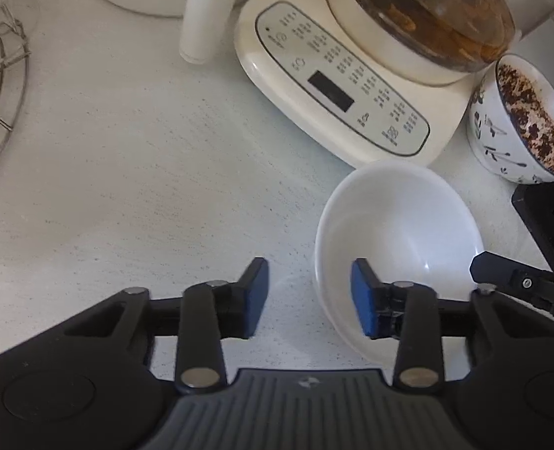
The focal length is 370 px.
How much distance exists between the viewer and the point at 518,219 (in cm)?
29.9

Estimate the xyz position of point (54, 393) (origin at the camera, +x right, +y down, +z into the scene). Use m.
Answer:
(-0.041, 0.031, 0.053)

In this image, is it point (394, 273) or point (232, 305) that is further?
point (394, 273)

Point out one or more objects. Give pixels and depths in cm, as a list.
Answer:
- white bowl [398,237]: 24.5 cm

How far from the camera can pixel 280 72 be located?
0.680 feet

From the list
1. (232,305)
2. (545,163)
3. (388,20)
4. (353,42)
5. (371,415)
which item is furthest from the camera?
(545,163)

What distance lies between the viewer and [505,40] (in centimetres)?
19.2

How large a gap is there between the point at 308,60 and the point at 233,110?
0.188 feet

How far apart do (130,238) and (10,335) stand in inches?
3.66

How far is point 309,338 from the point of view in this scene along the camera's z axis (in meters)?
0.213

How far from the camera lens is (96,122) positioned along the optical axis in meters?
0.200

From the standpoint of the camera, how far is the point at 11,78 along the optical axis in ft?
0.595

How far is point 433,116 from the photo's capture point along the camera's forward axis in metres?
0.240

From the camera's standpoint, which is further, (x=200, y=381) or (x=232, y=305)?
(x=232, y=305)

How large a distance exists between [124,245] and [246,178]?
8.3 centimetres

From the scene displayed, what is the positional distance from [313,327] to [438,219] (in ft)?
0.341

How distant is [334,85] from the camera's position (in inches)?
8.55

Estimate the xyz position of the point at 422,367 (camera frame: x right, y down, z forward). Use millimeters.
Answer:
(27, 28, 65)
